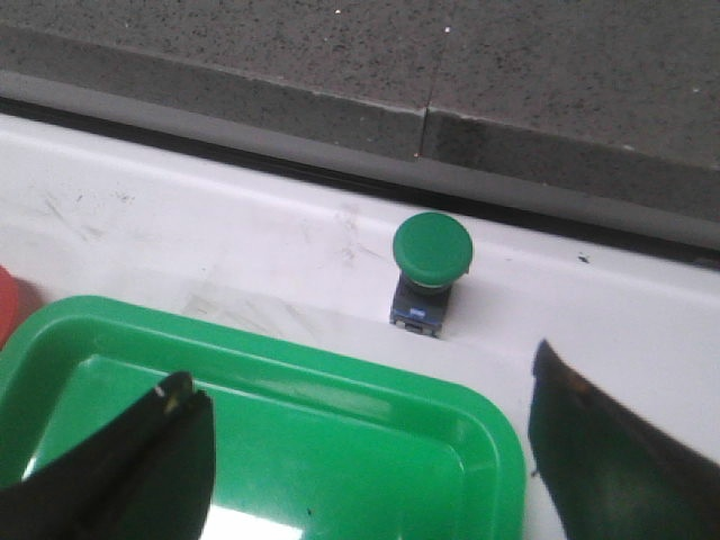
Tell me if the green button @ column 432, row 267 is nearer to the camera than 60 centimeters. yes
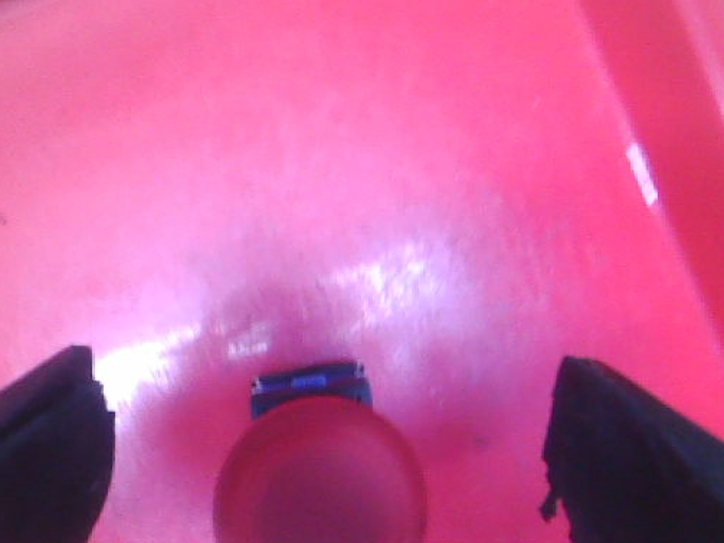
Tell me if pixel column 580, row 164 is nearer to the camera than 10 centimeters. no
